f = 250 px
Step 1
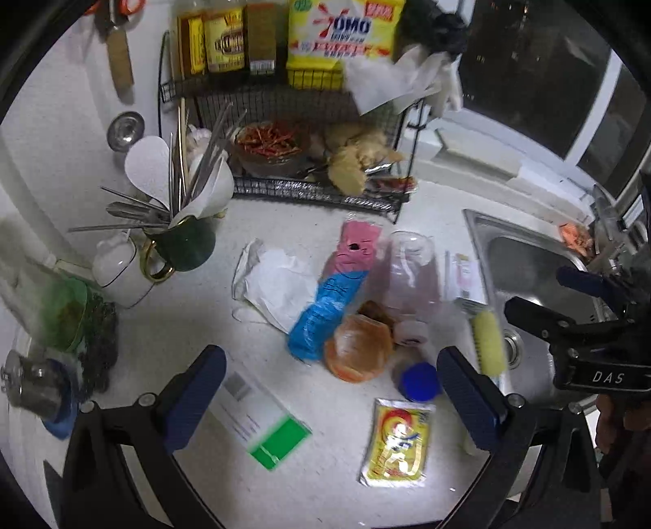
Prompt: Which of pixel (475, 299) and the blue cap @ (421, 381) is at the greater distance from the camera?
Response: pixel (475, 299)

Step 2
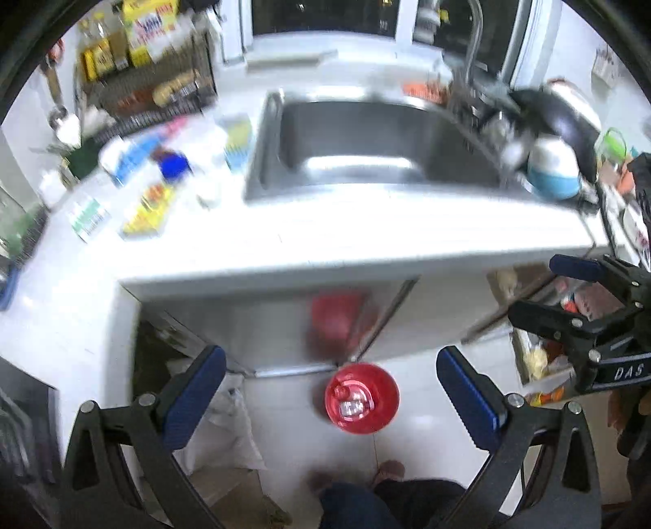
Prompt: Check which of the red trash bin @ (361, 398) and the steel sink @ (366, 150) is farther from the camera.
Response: red trash bin

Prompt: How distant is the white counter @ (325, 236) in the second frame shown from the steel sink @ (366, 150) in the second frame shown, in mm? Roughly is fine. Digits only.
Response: 471

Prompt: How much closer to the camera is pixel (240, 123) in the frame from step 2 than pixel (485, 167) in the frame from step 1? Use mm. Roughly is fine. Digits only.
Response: 61

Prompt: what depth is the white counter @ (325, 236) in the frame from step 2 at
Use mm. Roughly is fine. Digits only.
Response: 235

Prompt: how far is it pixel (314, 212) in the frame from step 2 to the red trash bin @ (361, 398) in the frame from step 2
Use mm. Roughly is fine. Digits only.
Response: 719

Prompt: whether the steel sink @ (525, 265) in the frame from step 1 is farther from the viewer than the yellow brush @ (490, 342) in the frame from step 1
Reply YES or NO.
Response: YES

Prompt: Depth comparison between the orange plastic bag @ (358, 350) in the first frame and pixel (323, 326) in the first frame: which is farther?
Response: pixel (323, 326) in the first frame

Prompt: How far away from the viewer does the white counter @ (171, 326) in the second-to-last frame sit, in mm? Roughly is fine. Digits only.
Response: 252

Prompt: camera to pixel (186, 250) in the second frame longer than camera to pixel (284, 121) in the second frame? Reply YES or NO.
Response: NO

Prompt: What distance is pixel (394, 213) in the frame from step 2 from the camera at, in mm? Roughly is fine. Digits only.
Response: 256

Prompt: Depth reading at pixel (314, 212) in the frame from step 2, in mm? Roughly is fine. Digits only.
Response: 252

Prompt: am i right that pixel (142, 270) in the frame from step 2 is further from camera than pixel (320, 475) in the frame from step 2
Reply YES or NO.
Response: NO

